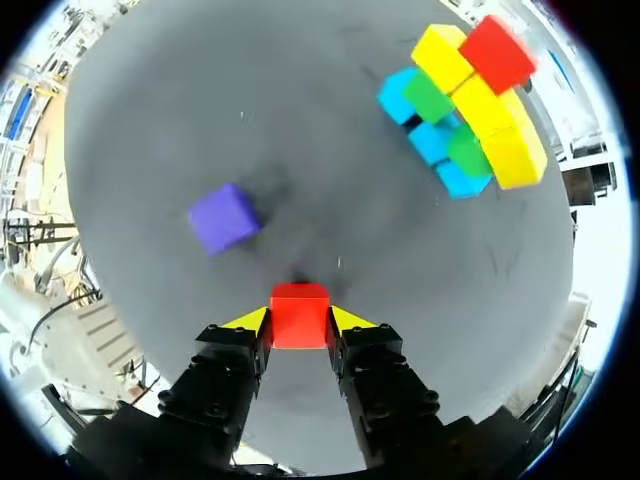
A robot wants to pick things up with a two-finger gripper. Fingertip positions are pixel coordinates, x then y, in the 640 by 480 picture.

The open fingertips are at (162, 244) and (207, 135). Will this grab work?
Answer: No

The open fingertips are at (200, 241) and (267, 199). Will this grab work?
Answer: Yes

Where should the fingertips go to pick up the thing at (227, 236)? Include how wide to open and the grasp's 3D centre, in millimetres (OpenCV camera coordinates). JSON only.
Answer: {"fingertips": [[217, 188], [250, 253]], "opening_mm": 48, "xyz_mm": [-46, -8, 128]}

